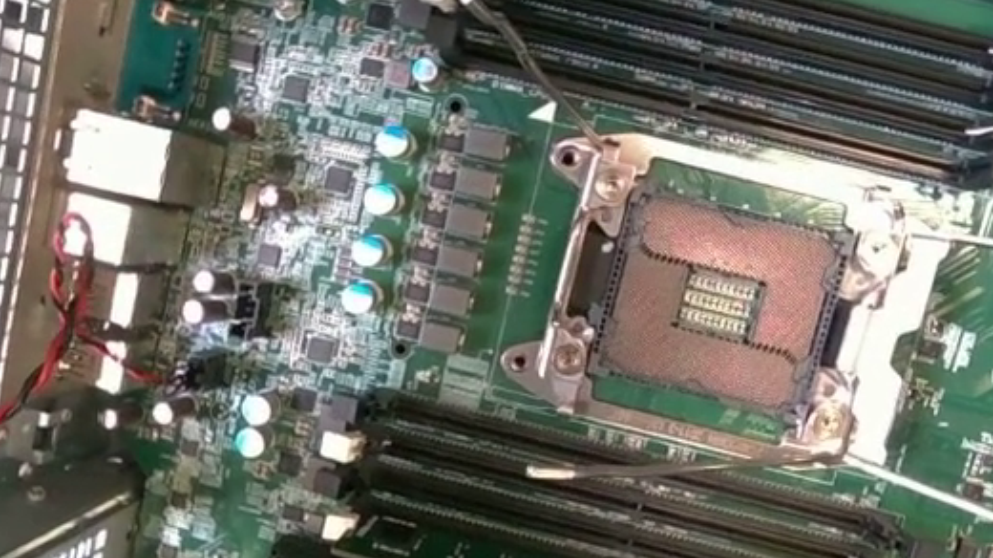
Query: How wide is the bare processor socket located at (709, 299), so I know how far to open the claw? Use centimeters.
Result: Roughly 8.8cm.
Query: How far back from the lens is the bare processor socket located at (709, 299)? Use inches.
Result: Depth: 7.9in.
